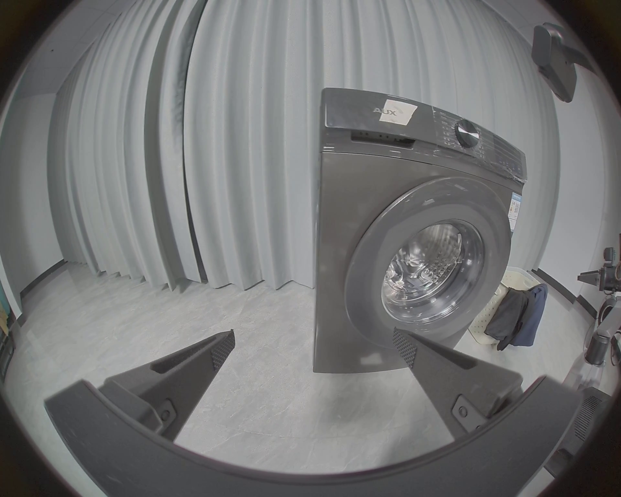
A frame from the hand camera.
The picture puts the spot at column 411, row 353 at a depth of 74 millimeters.
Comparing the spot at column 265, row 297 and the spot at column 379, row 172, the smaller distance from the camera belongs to the spot at column 379, row 172.
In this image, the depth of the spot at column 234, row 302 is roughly 918 millimeters.
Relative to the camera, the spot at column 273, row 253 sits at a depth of 939 millimeters.
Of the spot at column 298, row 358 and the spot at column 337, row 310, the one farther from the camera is the spot at column 298, row 358.
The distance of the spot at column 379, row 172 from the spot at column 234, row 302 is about 971 millimeters.
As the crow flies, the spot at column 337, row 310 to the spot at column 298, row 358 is 390 millimeters.
